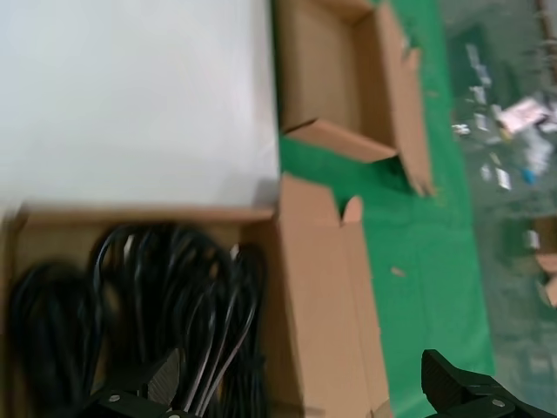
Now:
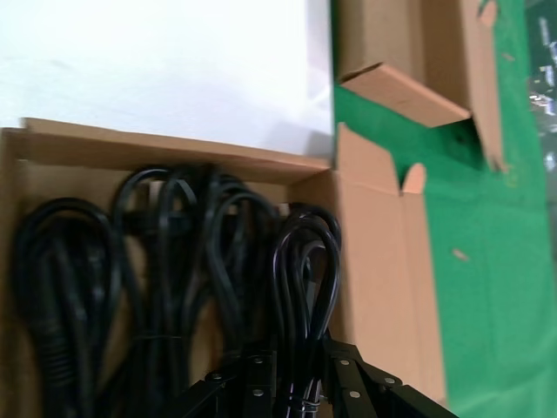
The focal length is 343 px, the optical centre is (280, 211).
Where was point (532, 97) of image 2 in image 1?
[454, 126]
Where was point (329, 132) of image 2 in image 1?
[275, 177]
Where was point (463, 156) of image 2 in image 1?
[396, 185]
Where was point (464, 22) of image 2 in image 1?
[388, 74]
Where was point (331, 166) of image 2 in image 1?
[274, 212]
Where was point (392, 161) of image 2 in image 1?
[333, 196]
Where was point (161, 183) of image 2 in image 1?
[132, 240]
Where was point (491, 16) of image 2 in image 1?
[415, 61]
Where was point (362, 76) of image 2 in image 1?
[302, 128]
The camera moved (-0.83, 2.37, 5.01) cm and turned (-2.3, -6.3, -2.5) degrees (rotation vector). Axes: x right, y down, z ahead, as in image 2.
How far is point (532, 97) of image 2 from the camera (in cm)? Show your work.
In image 1: (454, 126)
Lens distortion: small
Corrected for the turn = (454, 126) rotated by (2.3, 6.3, 2.5) degrees = (511, 114)
Disparity in x = 511 - 532 = -21 px
Pixels from centre = 511 - 280 = 231 px
Depth = (focal length × move right - pixels from centre × move ahead) / disparity = (343 × (-0.83) - 231 × 5.01) / (-21) = (-284.69 - 1157.31) / (-21) = -1442 / (-21) = 68.7 cm
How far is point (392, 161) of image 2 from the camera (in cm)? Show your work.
In image 1: (333, 196)
Lens distortion: small
Corrected for the turn = (333, 196) rotated by (2.3, 6.3, 2.5) degrees = (374, 185)
Disparity in y = 185 - 161 = 24 px
Pixels from centre = 185 - 211 = -26 px
Depth = (focal length × move down - pixels from centre × move ahead) / disparity = (343 × 2.37 - (-26) × 5.01) / 24 = (812.91 - (-130.26)) / 24 = 943.17 / 24 = 39.3 cm
